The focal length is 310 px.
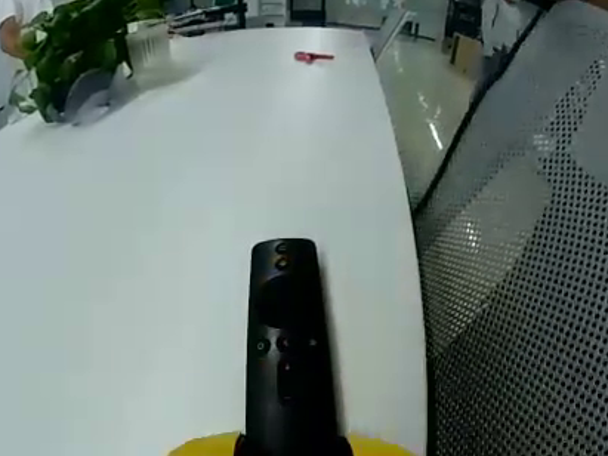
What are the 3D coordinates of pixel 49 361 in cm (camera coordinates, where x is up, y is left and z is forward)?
(-7.1, 14.7, 12.3)

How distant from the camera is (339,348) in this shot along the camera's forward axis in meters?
0.139

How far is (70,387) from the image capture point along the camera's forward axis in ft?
0.377

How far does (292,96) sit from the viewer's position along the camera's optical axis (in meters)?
0.350

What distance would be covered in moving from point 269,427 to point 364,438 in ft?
0.112

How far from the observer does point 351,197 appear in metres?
0.215

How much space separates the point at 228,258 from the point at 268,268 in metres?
0.038

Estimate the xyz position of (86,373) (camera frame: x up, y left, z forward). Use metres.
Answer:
(-0.072, 0.115, 0.121)

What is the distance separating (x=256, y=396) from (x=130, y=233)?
0.145 meters

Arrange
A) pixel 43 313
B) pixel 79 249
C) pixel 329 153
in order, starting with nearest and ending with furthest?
1. pixel 43 313
2. pixel 79 249
3. pixel 329 153

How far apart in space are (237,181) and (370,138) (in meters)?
0.130

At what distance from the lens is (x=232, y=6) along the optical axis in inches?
70.52

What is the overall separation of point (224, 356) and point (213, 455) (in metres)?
0.063

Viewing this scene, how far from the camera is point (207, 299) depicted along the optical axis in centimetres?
15.5

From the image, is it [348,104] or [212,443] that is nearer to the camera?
[212,443]

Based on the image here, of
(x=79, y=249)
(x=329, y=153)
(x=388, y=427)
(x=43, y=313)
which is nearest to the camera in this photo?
(x=388, y=427)

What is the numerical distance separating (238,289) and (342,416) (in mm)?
83

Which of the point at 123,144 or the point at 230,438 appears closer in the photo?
the point at 230,438

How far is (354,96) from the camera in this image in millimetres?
359

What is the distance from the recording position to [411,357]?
136 millimetres

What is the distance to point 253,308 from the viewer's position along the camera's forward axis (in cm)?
13.8

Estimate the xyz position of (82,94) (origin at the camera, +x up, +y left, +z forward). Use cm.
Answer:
(24.9, 37.5, 40.5)

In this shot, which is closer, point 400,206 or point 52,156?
point 400,206
